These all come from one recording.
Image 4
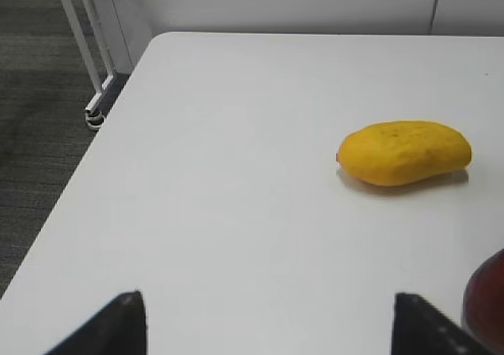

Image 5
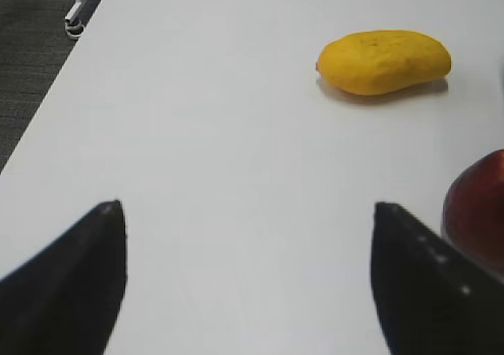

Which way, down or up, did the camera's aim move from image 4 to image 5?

down

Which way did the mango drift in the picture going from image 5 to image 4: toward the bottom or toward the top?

toward the bottom

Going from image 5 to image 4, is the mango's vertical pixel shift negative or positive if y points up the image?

negative

